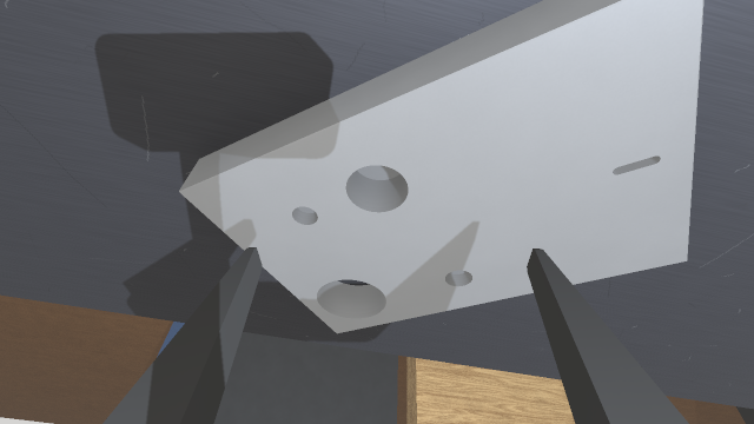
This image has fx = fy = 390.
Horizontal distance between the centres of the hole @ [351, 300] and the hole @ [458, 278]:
2.5 inches
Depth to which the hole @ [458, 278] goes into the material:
0.3 inches
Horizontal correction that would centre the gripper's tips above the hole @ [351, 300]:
3.5 inches
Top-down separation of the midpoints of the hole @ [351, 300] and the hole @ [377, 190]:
3.4 inches
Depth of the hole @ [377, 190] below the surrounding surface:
0.9 inches
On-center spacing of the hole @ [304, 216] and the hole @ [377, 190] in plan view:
1.5 inches
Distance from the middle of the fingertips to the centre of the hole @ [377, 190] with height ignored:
0.3 inches
